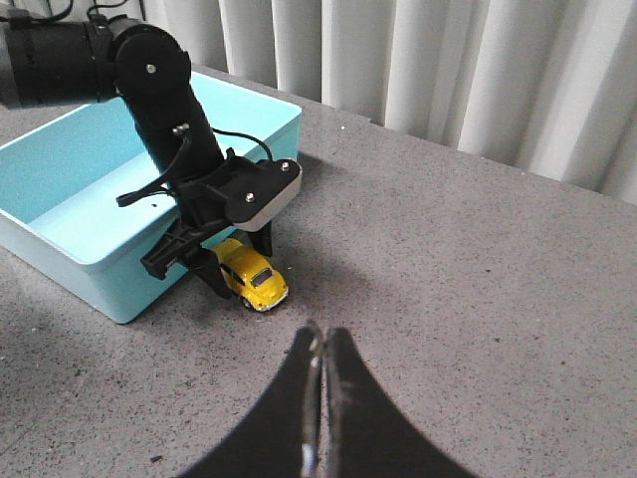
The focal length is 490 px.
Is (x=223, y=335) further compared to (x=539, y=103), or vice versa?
(x=539, y=103)

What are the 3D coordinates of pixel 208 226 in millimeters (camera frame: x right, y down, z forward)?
(-97, -2, 413)

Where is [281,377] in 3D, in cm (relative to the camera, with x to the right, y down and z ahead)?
(-0.7, 2.7, 8.8)

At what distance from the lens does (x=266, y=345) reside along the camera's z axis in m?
0.47

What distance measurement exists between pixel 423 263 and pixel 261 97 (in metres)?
0.29

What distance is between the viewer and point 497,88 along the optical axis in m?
0.63

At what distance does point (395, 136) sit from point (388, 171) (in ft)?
0.30

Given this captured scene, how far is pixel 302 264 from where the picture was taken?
54.7cm

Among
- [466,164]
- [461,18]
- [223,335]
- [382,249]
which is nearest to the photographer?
[223,335]

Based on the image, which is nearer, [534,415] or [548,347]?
[534,415]

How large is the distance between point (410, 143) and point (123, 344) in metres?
0.47

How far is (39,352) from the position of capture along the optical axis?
0.47 m

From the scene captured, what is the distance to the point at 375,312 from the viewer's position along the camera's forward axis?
49.7 centimetres

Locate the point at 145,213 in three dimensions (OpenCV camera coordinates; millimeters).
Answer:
(-220, -19, 610)

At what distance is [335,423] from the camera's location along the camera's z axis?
0.07 metres

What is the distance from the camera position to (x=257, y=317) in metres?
0.49

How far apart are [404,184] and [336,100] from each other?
0.726 feet

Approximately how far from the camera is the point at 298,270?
541 mm

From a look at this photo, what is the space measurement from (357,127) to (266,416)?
0.71m

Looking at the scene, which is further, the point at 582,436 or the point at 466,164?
the point at 466,164

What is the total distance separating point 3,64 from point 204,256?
211 mm

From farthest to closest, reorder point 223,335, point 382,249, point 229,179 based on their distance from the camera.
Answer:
point 382,249 → point 223,335 → point 229,179

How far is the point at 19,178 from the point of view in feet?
1.89
